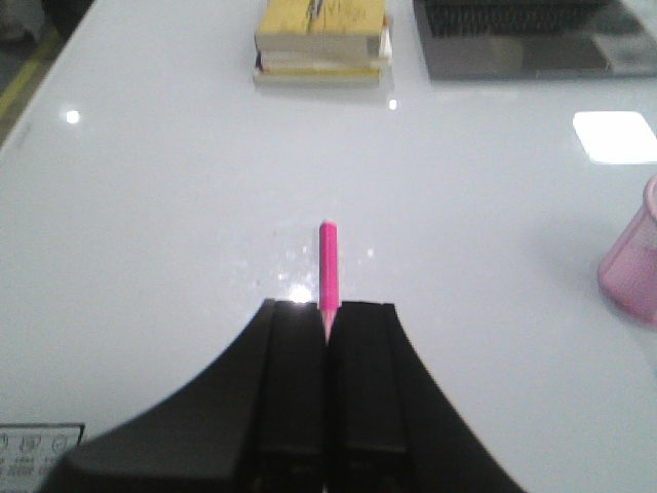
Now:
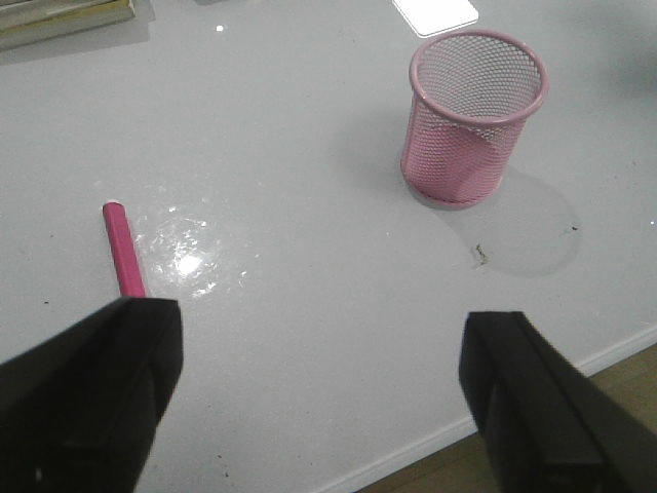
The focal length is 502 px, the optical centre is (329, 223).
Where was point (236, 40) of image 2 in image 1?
[459, 125]
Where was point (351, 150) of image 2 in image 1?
[547, 243]
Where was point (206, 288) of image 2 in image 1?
hidden
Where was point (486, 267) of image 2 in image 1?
out of view
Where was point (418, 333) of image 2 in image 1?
[585, 432]
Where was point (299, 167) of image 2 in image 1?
[494, 243]
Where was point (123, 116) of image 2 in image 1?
[351, 159]
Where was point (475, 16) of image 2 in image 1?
out of view
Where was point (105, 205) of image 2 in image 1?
[323, 222]
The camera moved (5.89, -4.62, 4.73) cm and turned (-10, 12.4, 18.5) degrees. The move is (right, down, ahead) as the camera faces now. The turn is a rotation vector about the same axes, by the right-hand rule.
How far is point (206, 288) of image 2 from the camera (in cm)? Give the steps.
Match in image 1: hidden, so can't triangulate
Depth by eye ~ 36.2 cm
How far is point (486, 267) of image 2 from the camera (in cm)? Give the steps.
Match in image 1: out of view, so can't triangulate
Depth by eye ~ 36.6 cm
